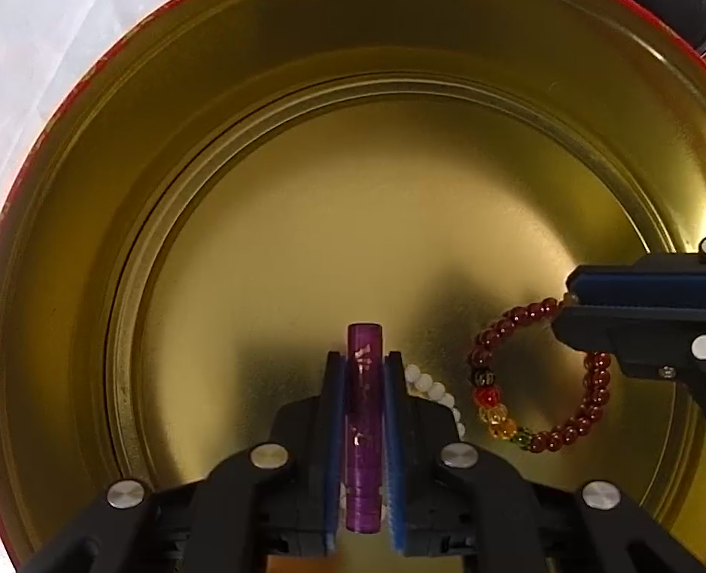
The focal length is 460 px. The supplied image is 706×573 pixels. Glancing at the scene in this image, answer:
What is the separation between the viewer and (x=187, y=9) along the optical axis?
0.099 meters

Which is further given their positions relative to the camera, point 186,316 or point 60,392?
point 186,316

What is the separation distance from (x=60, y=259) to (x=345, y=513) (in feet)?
0.343

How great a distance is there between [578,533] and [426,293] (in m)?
0.118

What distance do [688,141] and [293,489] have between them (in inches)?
7.62

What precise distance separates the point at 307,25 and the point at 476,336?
0.129 metres

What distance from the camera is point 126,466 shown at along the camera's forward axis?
14.4 centimetres

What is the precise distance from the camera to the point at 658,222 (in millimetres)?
190

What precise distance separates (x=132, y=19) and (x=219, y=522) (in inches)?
8.99

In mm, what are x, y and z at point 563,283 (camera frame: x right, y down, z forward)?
(89, 0, 182)

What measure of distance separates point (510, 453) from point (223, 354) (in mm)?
115

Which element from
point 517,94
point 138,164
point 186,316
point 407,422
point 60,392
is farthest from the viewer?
point 517,94

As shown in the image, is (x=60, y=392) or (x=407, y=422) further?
(x=60, y=392)

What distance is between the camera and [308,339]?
16.5 cm

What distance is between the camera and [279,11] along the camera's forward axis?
12.3 cm

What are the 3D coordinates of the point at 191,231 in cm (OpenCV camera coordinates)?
(-6.1, -2.0, 16.6)

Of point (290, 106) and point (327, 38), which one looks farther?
point (290, 106)

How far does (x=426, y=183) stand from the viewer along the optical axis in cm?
18.2

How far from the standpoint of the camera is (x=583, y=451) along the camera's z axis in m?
0.169

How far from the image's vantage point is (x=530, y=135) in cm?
19.2

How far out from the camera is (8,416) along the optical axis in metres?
0.083

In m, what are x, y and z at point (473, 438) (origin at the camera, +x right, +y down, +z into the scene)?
(0.045, 0.058, 0.164)

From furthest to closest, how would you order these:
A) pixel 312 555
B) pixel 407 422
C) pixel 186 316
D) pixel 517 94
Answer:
1. pixel 517 94
2. pixel 186 316
3. pixel 407 422
4. pixel 312 555
